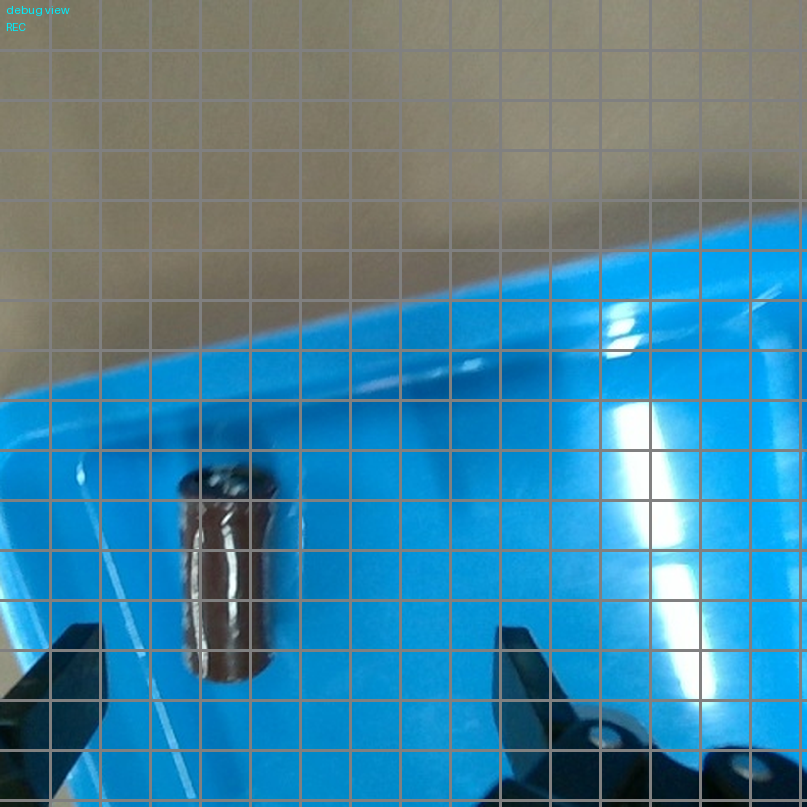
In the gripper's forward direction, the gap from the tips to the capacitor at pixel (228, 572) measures 3 centimeters.
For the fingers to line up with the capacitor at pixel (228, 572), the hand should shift 2 centimeters left.
